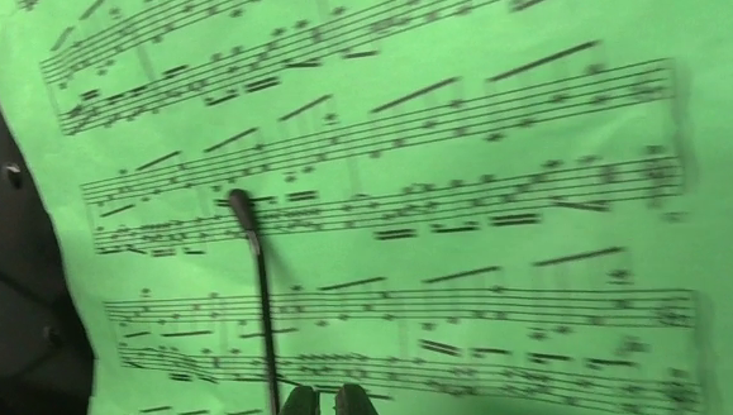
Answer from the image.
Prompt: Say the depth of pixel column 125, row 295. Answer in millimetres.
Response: 165

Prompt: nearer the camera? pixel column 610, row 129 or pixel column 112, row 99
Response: pixel column 610, row 129

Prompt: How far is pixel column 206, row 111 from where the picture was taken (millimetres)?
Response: 138

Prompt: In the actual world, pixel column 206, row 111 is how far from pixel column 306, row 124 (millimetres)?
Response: 31

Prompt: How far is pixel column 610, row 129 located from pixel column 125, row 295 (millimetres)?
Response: 142

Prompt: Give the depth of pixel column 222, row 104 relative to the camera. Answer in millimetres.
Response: 136

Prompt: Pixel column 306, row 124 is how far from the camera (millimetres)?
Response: 125

